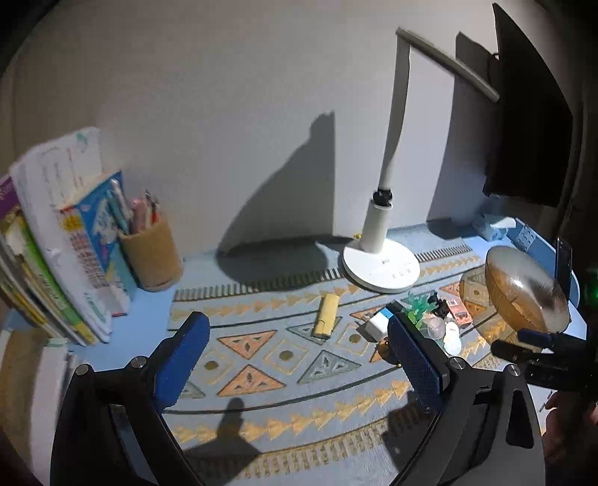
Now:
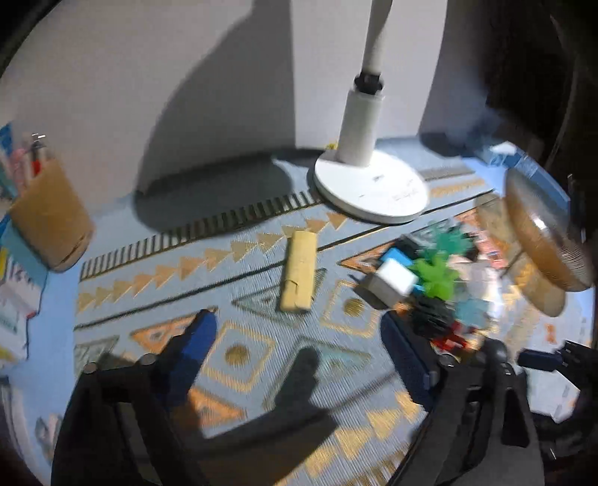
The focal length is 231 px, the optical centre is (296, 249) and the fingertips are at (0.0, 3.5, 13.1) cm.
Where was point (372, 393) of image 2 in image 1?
[359, 385]
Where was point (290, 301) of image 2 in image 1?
[319, 331]
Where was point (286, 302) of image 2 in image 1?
[317, 331]
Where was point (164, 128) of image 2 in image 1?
[246, 212]
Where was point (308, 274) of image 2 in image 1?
[331, 318]
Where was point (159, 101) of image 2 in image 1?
[245, 194]
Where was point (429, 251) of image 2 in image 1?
[408, 310]
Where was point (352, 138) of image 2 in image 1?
[369, 233]
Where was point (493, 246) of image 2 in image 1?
[463, 308]
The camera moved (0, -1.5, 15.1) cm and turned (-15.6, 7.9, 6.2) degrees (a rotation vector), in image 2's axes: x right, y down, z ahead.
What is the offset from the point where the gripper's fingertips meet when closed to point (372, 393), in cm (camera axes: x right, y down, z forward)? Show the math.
Same point in image 1: (359, 385)
Lens distortion: large, but it mostly cancels out here
Without the rotation = (359, 385) rotated by (15.6, -7.9, -6.2) degrees = (330, 303)
Shift in y = 303 − 393 = -90 px
Pixels from centre = 303 − 249 = 54 px
Depth = (focal length × move down − pixels from centre × move ahead) ÷ shift = (231 × (-1.5) − 54 × 15.1) ÷ (-90) = (-346.5 − 815.4) ÷ (-90) = -1161.9 ÷ (-90) = 12.9 cm
Right of the camera ≈ 5.2 cm
Down from the camera ≈ 9.8 cm
From the fingertips = (right, down, depth) − fingertips = (5.2, 9.8, 12.9) − (0.0, 3.5, 13.1) = (5.2, 6.3, -0.2) cm
Between the fingers? no
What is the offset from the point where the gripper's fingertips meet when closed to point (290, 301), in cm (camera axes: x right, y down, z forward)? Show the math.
Same point in image 1: (319, 331)
Lens distortion: too large to triangulate
Depth by eye ≈ 17.2 cm
Right of the camera = (x − centre x) × depth ÷ focal length = (290 − 296) × 17.2 ÷ 231 = -0.4 cm
Down from the camera = (y − centre y) × depth ÷ focal length = (301 − 249) × 17.2 ÷ 231 = 3.9 cm
From the fingertips = (right, down, depth) − fingertips = (-0.4, 3.9, 17.2) − (0.0, 3.5, 13.1) = (-0.4, 0.4, 4.1) cm
Between the fingers? no
